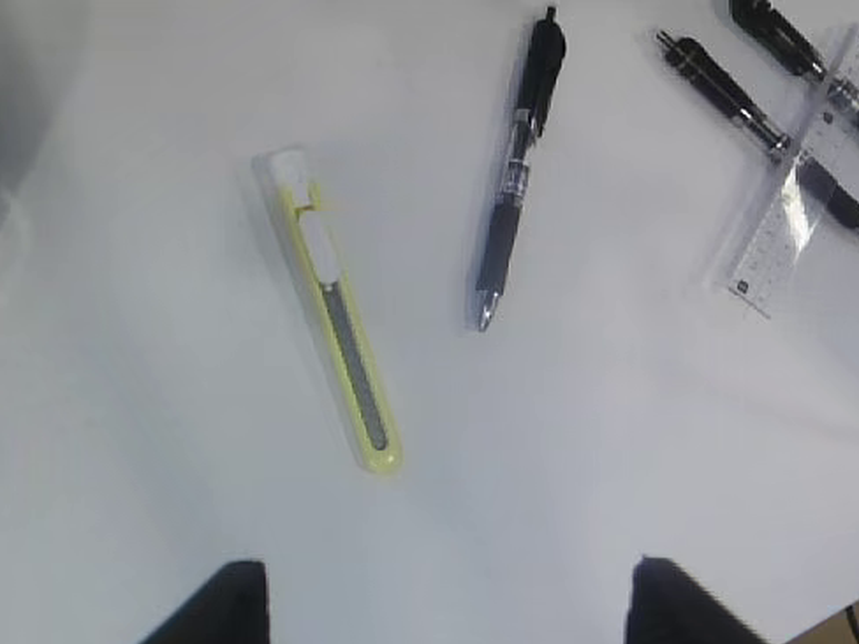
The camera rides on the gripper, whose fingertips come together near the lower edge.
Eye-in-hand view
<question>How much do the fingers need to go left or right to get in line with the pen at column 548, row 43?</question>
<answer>right: 4.4 cm</answer>
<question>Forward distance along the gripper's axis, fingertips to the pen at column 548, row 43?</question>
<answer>approximately 30.0 cm</answer>
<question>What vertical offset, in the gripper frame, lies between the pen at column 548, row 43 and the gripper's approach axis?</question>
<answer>up: 7.9 cm</answer>
